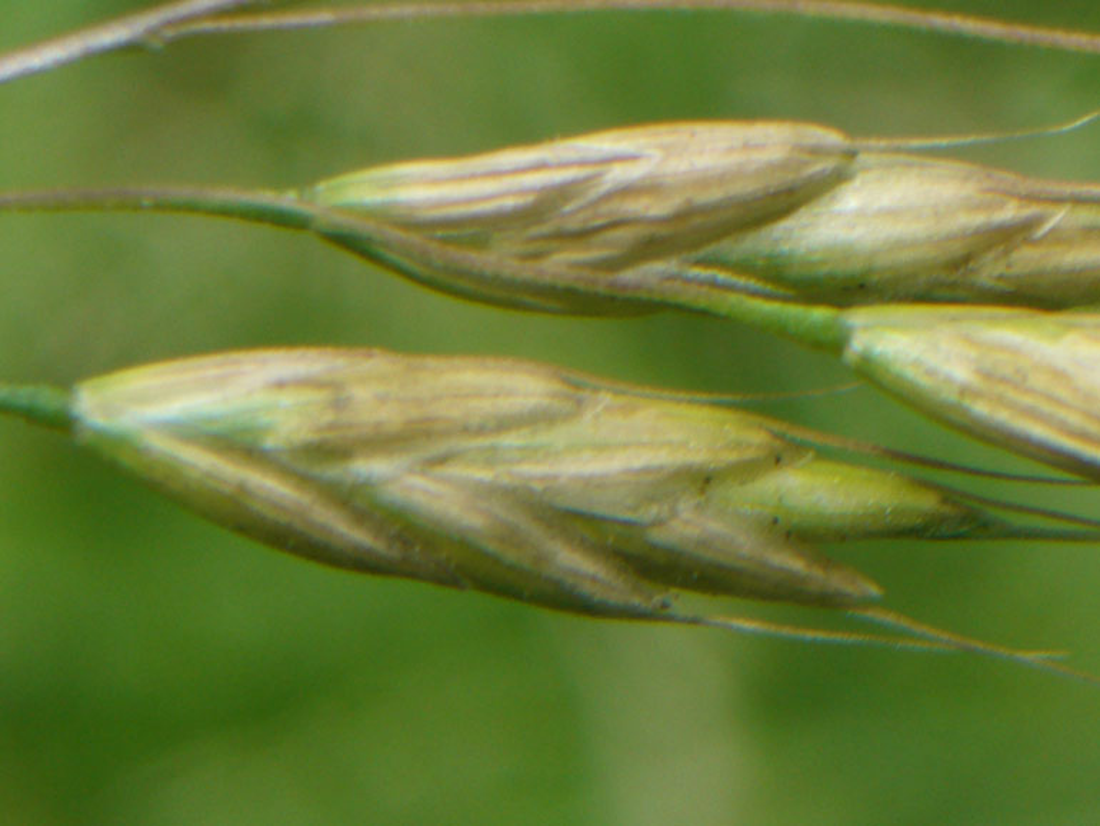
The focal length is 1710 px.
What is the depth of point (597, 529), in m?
0.03
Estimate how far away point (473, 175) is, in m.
0.03
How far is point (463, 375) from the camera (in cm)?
3.0
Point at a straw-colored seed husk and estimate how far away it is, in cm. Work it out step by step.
Location: (503, 479)
Opposite edges: (75, 415), (982, 529)
Size in the image = √((982 − 75)² + (529 − 415)²) = 914 px
Physical size ≈ 1.6 cm
Depth = focal length × physical size ÷ size in the image = 1710 × 1.6 ÷ 914 = 3.0 cm
